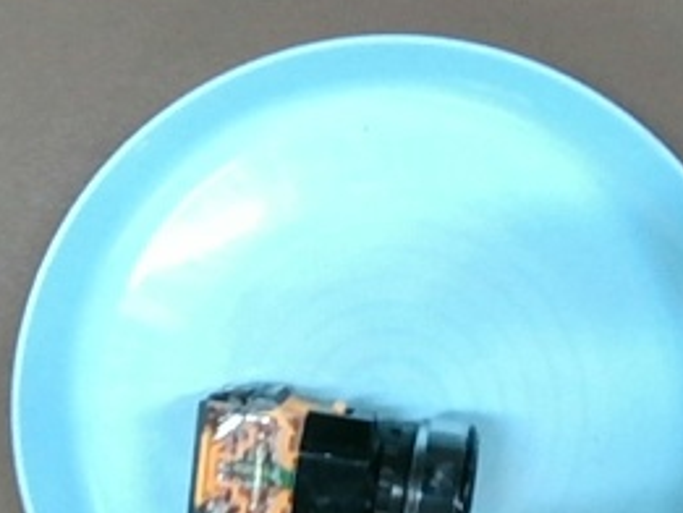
Find the blue plate. Give the pixel, then the depth in cm.
<626, 205>, 24.9 cm
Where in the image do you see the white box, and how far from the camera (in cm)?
I don't see any white box in this image.
